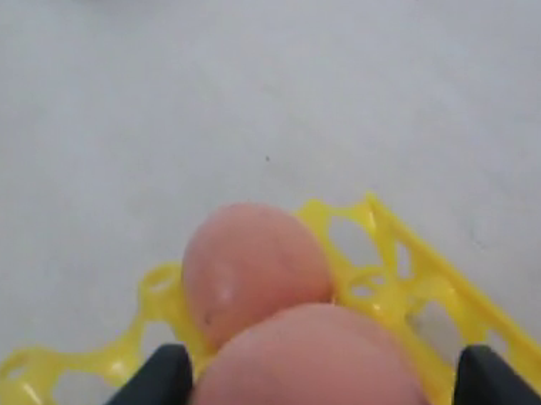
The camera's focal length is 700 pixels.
How far into the scene is the spot at pixel x=168, y=131, counting from the camera? [centimetres]
Answer:
38.6
How far into the scene is the spot at pixel x=217, y=67, counting from the camera? [centimetres]
Answer:
42.3
How far into the scene is the spot at pixel x=504, y=186, counting from the camera? [centimetres]
Answer:
26.8
How far into the scene is the spot at pixel x=9, y=307, counting from the camera? [centimetres]
Answer:
31.7
How far into the scene is the spot at pixel x=128, y=186, counting from the camera? [centimetres]
Answer:
35.8
